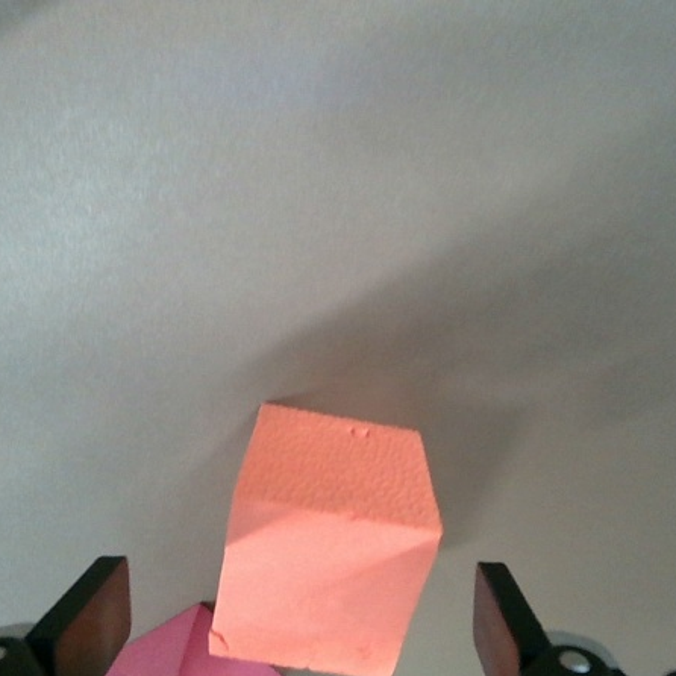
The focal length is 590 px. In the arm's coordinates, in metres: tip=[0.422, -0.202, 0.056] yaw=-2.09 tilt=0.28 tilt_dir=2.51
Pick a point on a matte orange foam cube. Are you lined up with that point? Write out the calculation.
Matte orange foam cube: pixel (332, 529)
Where the gripper would land: (304, 577)
Error right in the image ≈ 0.008 m
Error up in the image ≈ 0.016 m
Image right, in the arm's axes = (cos(yaw), sin(yaw)) = (cos(-2.09), sin(-2.09)) = (-0.496, -0.868)
Image up, in the arm's axes = (-sin(yaw), cos(yaw)) = (0.868, -0.496)
Move = error right × image right + error up × image up = 0.008 × (-0.496, -0.868) + 0.016 × (0.868, -0.496) = (0.010, -0.015) m
Goal = tip + move = (0.422, -0.202) + (0.010, -0.015) = (0.432, -0.217) m
Distance to move = √(0.010² + (-0.015)²) = 0.018 m
Lined up (within 0.02 m)? 0.018 < 0.02, so yes
